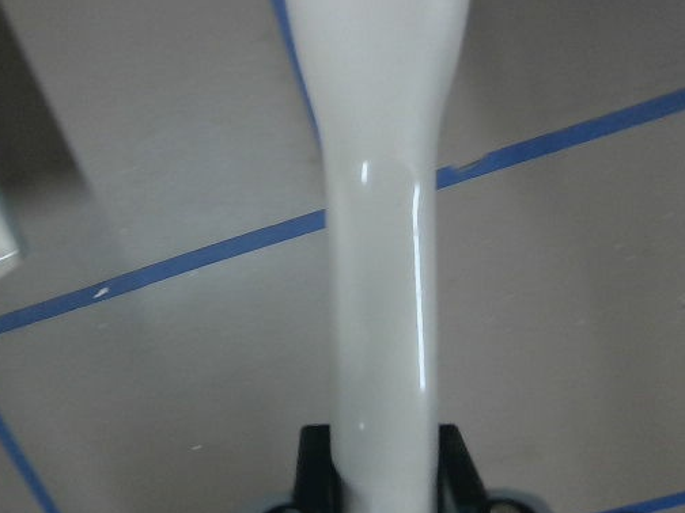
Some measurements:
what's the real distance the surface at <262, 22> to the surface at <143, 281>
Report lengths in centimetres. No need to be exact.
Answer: 15
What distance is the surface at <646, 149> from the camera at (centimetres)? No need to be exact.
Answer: 30
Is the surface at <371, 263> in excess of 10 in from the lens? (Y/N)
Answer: N
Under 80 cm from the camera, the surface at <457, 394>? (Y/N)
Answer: Y
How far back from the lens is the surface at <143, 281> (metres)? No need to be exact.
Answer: 0.34
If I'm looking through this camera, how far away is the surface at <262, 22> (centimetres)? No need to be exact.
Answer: 28
